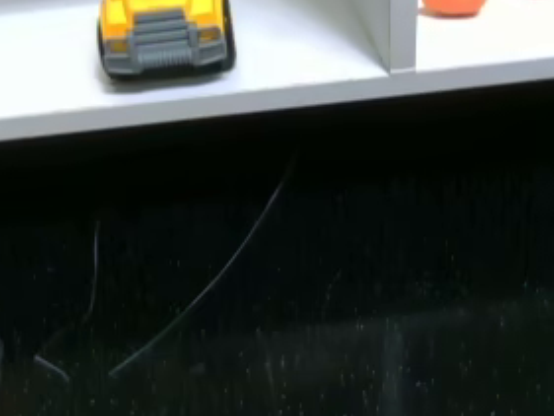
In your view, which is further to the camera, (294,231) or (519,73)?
(294,231)

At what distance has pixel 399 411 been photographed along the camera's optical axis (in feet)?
0.86

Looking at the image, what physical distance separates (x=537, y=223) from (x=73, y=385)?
24.3 cm

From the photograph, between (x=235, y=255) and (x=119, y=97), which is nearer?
(x=119, y=97)

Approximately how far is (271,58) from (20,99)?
0.12m

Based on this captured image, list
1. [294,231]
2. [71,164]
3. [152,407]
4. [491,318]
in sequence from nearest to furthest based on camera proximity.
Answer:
[152,407] < [491,318] < [294,231] < [71,164]

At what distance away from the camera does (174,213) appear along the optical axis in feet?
1.23

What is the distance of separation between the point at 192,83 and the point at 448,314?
16.0 cm

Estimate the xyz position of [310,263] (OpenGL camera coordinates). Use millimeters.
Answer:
(17, -28, -332)

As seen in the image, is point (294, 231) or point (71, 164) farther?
point (71, 164)

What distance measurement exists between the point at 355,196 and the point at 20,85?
0.19 m

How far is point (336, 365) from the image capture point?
28.1 cm

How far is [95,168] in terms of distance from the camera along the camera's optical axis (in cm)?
41.9

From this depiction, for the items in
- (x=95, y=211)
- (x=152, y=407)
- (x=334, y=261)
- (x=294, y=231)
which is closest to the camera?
(x=152, y=407)

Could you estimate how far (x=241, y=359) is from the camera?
0.29 metres

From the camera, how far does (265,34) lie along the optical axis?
339 mm

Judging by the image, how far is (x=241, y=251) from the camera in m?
0.34

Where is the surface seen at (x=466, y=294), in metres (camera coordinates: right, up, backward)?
(0.089, -0.041, -0.307)

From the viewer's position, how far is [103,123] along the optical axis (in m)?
0.29

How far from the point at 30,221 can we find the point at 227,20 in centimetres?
18.0

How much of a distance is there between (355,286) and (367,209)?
0.06m

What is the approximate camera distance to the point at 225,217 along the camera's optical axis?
14.48 inches

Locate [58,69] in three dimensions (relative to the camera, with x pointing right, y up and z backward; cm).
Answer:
(-11.3, 7.2, -32.5)
